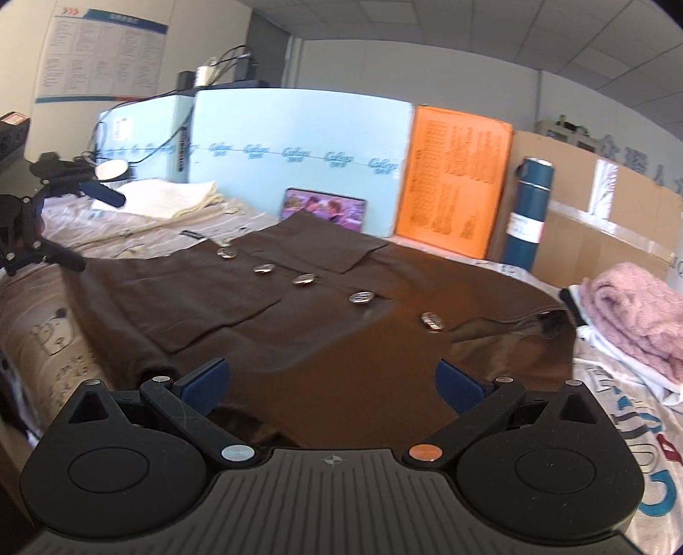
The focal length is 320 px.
How far away from the viewer does the upright dark teal bottle at x=527, y=213 sit? Reply in plain English.
I'd estimate 18.6 inches.
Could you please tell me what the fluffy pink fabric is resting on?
The fluffy pink fabric is resting on a folded white cloth.
nearer the camera? the point at x=342, y=252 or the light blue foam board at x=299, y=141
Reply in plain English.
The point at x=342, y=252, I think.
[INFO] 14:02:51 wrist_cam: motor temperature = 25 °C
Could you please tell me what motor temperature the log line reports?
The log line reports a motor temperature of 25 °C.
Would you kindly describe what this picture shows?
A black gripper with blue pads faces a brown garment with shiny round buttons spread on a patterned cloth, with boxes, an orange panel and other items behind it.
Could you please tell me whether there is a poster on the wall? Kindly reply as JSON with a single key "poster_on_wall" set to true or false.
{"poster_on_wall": true}
What is the distance between the camera and the cardboard box at x=598, y=217? Reply in plain English.
17.5 inches, roughly.
Could you check which is nearer to the camera, the orange board at x=453, y=179 or the brown jacket at x=325, y=307? Reply in plain English.
the brown jacket
